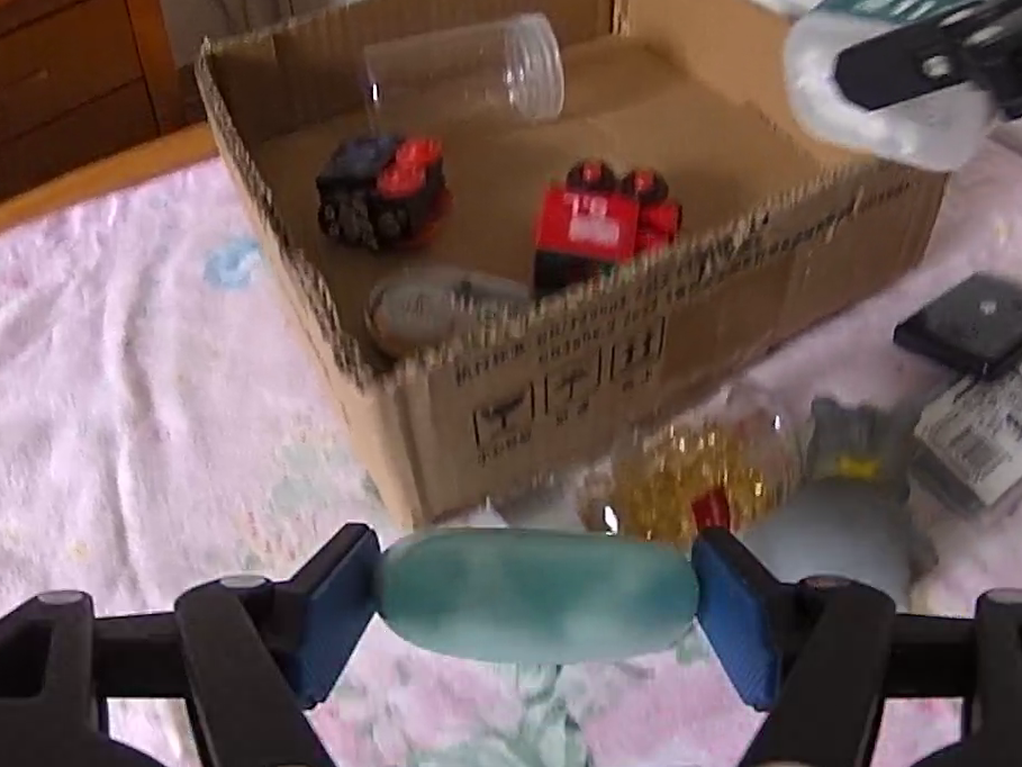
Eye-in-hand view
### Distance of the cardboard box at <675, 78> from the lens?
44 cm.

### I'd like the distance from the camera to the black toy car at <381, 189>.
32 cm.

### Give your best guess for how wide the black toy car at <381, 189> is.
Roughly 5 cm.

